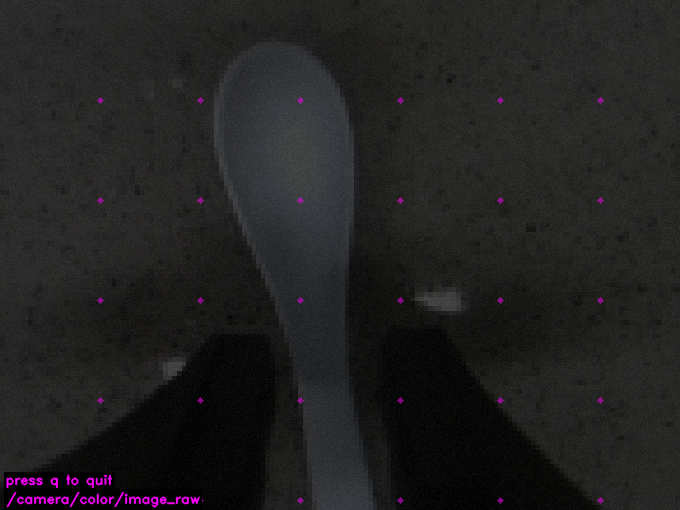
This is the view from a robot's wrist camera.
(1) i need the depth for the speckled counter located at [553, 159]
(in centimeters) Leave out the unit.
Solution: 16.1
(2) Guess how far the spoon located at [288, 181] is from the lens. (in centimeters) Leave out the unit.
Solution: 14.8
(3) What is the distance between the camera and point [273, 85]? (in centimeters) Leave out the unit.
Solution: 14.6
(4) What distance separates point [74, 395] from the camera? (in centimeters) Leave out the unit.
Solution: 16.2
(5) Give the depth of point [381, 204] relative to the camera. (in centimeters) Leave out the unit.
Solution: 16.2
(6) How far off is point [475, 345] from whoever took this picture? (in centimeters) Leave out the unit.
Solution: 16.3
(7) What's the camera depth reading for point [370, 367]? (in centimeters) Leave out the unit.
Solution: 16.2
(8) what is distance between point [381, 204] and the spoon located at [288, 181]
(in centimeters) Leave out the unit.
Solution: 3.2
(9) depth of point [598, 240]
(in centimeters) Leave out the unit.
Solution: 16.0
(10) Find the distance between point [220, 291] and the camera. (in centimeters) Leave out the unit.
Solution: 16.2
